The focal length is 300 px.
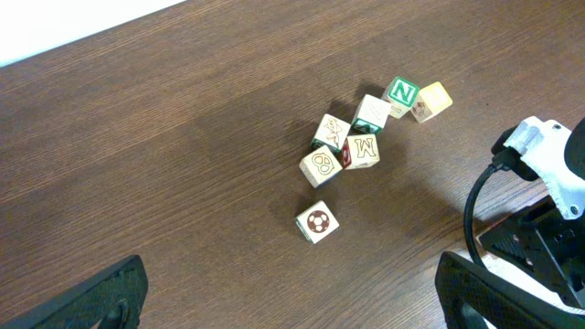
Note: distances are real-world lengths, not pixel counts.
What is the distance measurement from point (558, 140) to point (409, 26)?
0.241 m

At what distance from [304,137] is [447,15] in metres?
0.271

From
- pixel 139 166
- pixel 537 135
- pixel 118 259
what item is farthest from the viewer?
pixel 139 166

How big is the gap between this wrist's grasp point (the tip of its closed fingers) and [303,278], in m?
0.221

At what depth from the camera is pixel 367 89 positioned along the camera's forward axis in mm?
361

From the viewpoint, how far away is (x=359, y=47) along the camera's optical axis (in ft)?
1.234

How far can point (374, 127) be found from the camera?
325mm

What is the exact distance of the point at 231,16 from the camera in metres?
0.369

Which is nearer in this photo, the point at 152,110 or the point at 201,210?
the point at 201,210

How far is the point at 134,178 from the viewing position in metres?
0.310

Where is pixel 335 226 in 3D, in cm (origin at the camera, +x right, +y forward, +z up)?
(3.9, 28.5, -5.8)

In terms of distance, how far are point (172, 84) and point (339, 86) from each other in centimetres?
19.6

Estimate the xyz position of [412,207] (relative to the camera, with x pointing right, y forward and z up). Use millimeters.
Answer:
(132, 329, -47)

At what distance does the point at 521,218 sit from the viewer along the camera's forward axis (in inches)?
9.26

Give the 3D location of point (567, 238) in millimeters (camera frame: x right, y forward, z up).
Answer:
(198, 213, -54)

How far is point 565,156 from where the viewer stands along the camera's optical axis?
6.81 inches

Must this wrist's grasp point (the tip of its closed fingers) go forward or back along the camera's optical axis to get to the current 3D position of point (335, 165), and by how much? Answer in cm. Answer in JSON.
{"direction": "forward", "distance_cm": 20.5}

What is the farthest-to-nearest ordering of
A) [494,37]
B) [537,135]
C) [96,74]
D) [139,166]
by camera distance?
1. [494,37]
2. [96,74]
3. [139,166]
4. [537,135]

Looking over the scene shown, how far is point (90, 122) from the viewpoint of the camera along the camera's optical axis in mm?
320

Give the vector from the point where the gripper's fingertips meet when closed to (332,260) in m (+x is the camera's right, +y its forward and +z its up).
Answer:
(0.040, 0.212, -0.065)

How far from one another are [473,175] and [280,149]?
22.9 centimetres

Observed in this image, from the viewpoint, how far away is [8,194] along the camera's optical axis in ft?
0.968

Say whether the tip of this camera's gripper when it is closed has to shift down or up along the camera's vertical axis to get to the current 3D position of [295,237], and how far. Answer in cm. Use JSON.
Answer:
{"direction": "down", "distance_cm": 4.1}

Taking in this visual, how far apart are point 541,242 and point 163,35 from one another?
424mm

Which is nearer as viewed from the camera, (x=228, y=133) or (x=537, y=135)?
(x=537, y=135)

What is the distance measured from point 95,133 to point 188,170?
0.109 m

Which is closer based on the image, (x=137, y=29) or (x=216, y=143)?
(x=216, y=143)
